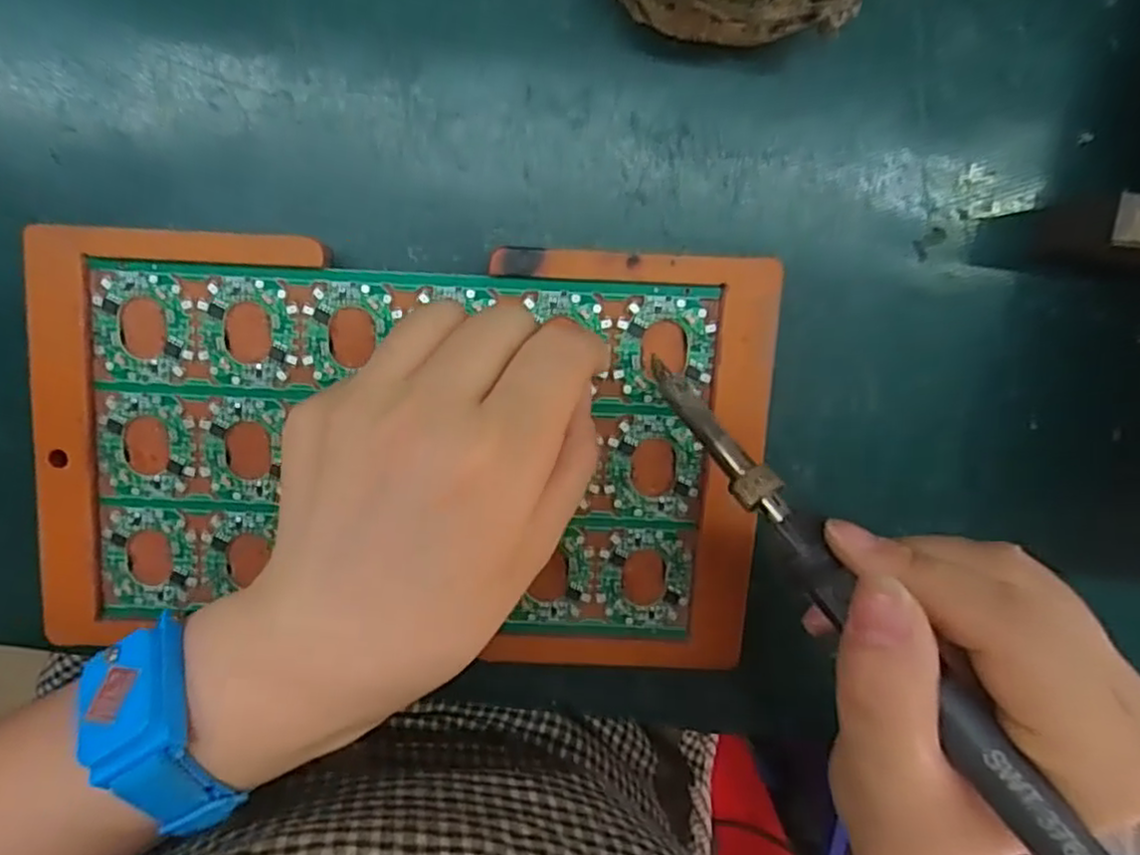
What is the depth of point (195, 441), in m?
0.227
